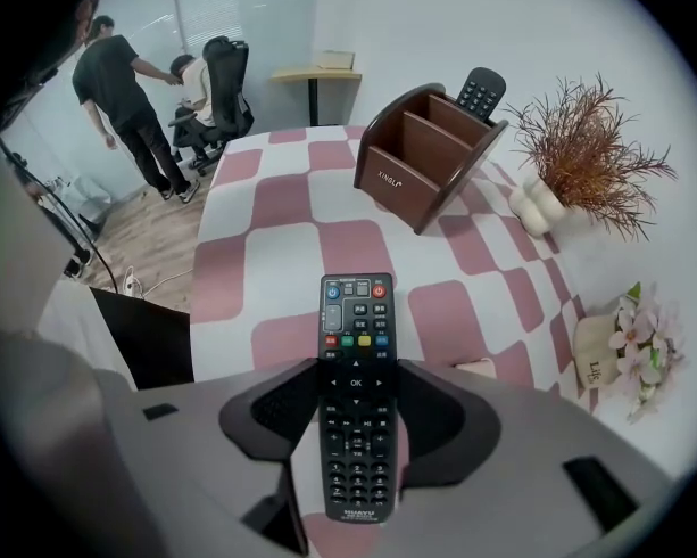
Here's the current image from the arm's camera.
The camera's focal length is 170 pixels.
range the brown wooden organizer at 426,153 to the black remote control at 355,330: 19.2 centimetres
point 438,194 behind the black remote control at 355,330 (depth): 3.3 centimetres
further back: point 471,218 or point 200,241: point 471,218
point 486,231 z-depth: 19.7 centimetres
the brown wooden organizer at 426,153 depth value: 15.1 centimetres
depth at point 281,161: 20.8 centimetres
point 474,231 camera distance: 19.3 centimetres
